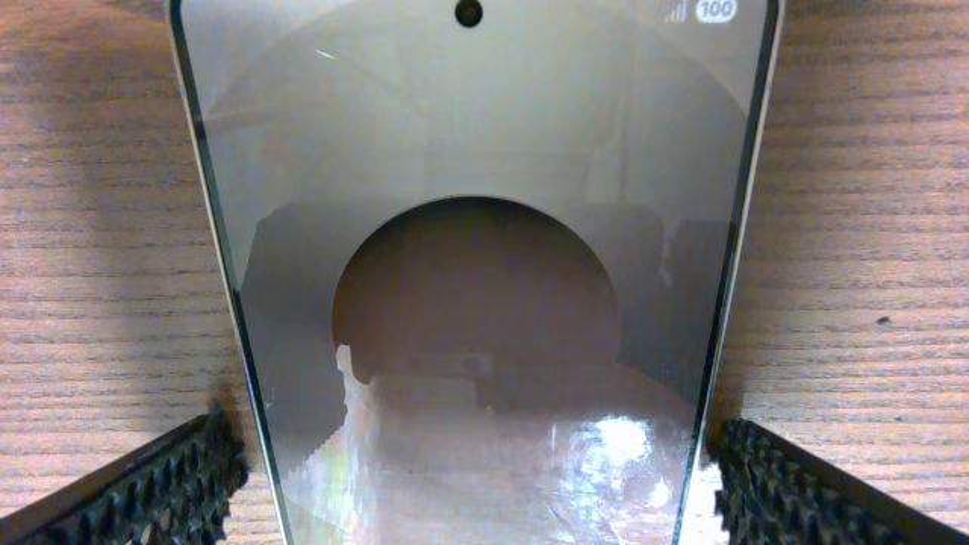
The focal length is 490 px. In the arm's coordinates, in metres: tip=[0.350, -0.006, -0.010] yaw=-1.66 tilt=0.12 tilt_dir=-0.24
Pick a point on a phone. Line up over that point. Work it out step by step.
Phone: pixel (477, 303)
Spot straight below the gripper: (483, 447)
Offset right in the picture ≈ -0.002 m
Offset up in the picture ≈ 0.031 m
Picture right, in the arm's axes = (cos(yaw), sin(yaw)) = (cos(-1.66), sin(-1.66)) = (-0.089, -0.996)
Picture up, in the arm's axes = (-sin(yaw), cos(yaw)) = (0.996, -0.089)
Move = offset right × picture right + offset up × picture up = -0.002 × (-0.089, -0.996) + 0.031 × (0.996, -0.089) = (0.031, -0.001) m
Goal = tip + move = (0.350, -0.006) + (0.031, -0.001) = (0.381, -0.007) m
Length of the move = √(0.031² + (-0.001)²) = 0.031 m
Lined up already (within 0.02 m)? 0.031 ≥ 0.02, so no
